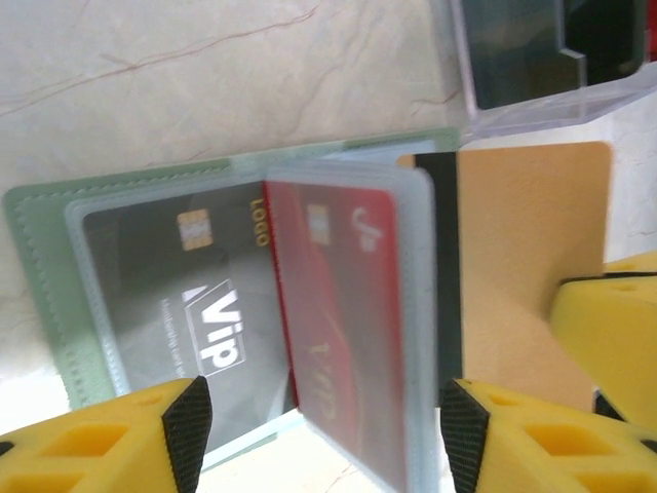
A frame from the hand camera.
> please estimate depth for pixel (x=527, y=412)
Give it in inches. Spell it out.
three inches
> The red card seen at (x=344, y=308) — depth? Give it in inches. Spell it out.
four inches
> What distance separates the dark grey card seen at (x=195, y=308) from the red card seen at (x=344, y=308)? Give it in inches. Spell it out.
two inches
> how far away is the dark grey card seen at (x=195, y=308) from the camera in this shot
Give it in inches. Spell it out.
five inches
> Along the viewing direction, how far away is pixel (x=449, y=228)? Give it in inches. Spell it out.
four inches
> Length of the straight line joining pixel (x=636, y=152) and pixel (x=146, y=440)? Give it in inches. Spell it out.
thirteen inches
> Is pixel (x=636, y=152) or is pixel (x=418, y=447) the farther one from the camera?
pixel (x=636, y=152)
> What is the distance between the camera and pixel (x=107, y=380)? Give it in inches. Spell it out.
five inches
